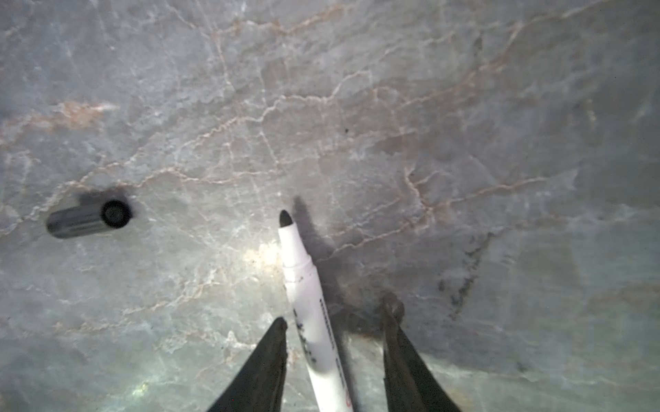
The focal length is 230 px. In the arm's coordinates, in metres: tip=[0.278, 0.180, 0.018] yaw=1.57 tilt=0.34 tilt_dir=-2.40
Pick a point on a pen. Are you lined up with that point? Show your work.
Pen: pixel (301, 275)
Where the gripper would land: (331, 330)
Offset right in the image ~ -0.010 m
Offset up in the image ~ 0.025 m
Image right, in the arm's axes = (cos(yaw), sin(yaw)) = (cos(1.57), sin(1.57)) = (0.001, 1.000)
Image up, in the arm's axes = (-sin(yaw), cos(yaw)) = (-1.000, 0.001)
Move = offset right * image right + offset up * image up = -0.010 * (0.001, 1.000) + 0.025 * (-1.000, 0.001) = (-0.025, -0.010) m
Goal = tip + move = (0.278, 0.180) + (-0.025, -0.010) = (0.253, 0.170) m
Length of the move = sqrt((-0.025)**2 + (-0.010)**2) = 0.027 m
Lined up (within 0.02 m)? 0.027 >= 0.02, so no
